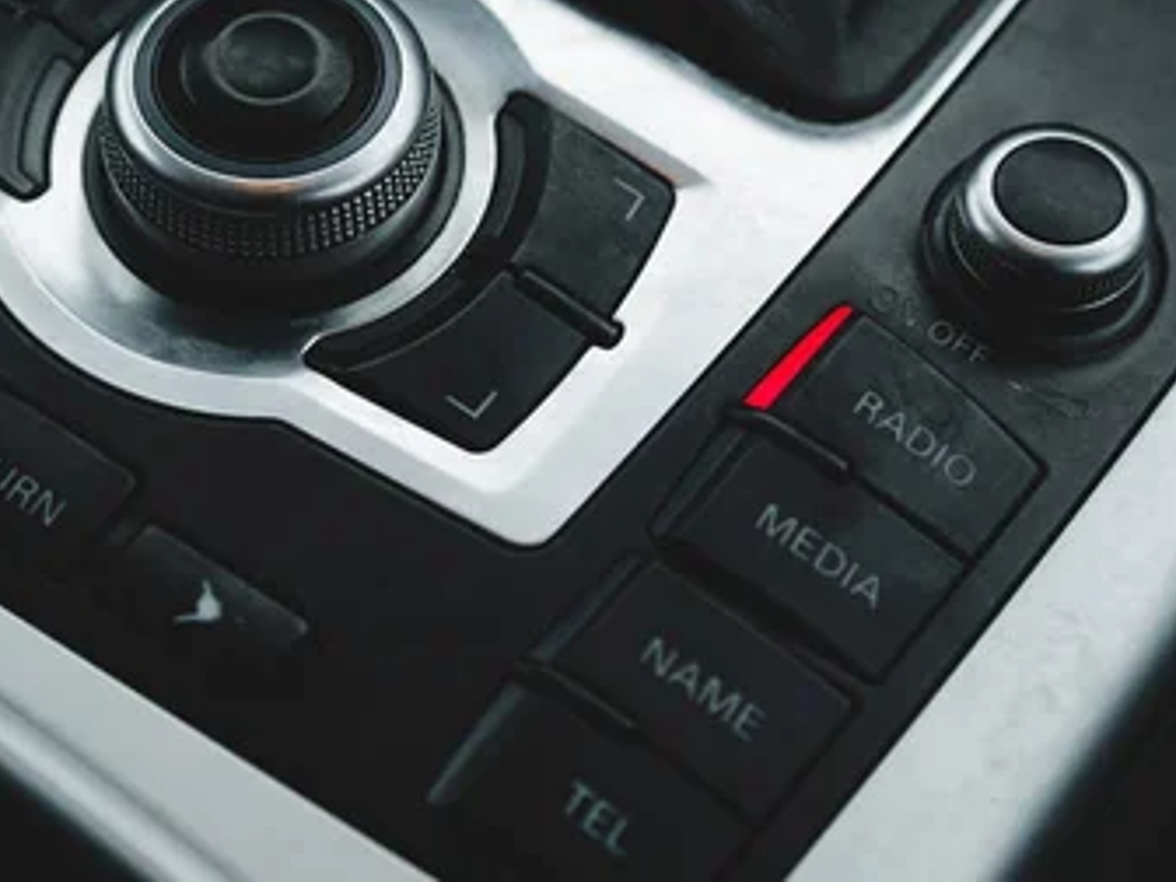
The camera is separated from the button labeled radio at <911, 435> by 0.376 m.
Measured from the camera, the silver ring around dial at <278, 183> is 0.367 m away.
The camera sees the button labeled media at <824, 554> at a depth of 0.370 m.
